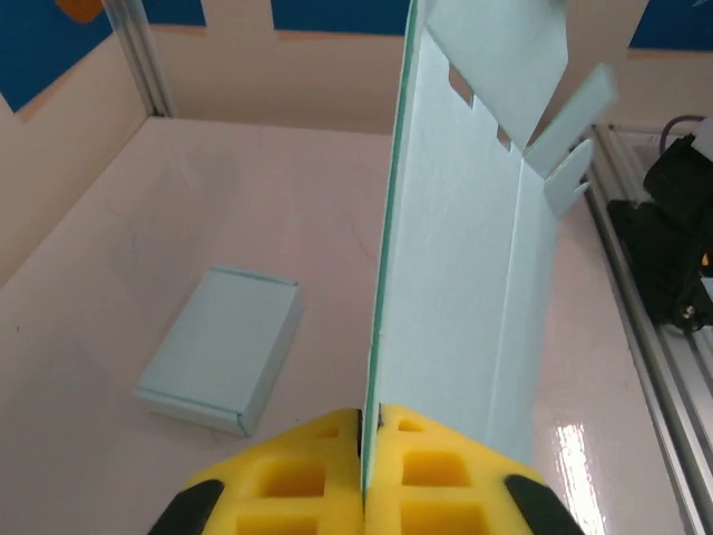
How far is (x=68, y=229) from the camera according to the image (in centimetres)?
56.8

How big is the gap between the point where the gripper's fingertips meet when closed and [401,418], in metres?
0.014

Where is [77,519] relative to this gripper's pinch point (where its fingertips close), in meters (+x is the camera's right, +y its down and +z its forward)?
(-0.225, 0.168, 0.254)

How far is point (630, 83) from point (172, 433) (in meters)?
0.802

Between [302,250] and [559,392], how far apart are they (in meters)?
0.324

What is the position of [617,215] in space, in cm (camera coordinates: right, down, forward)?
(34.5, -6.8, 57.5)

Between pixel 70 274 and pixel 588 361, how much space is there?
58.7 cm

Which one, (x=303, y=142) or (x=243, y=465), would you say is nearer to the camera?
(x=243, y=465)

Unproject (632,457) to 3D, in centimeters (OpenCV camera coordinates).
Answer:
(24.1, 16.7, 38.0)

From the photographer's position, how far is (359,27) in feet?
2.215

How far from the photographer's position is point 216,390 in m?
0.377

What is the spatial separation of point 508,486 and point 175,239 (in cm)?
56.2

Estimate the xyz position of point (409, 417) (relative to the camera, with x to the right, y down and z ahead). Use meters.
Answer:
(0.010, 0.029, 0.084)

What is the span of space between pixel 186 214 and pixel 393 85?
0.402 metres

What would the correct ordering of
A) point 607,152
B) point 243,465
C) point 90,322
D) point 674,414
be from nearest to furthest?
point 243,465 < point 674,414 < point 90,322 < point 607,152

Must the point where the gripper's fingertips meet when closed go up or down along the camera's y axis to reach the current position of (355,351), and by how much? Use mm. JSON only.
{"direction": "down", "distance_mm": 52}

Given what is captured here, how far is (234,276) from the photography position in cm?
46.3

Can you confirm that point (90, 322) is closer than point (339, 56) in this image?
Yes

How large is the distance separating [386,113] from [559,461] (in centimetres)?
60.6

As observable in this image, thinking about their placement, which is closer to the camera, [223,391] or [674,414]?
[223,391]

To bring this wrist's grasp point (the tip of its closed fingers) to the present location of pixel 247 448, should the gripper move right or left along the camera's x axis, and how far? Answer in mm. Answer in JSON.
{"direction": "left", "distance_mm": 98}

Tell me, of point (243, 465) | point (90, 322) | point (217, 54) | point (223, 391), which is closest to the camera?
point (243, 465)

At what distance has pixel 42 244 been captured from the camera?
1.803 ft

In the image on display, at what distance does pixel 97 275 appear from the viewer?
1.692 ft

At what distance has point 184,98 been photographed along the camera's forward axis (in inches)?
31.47

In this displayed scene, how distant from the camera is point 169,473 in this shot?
371 mm

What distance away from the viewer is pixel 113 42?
2.245ft
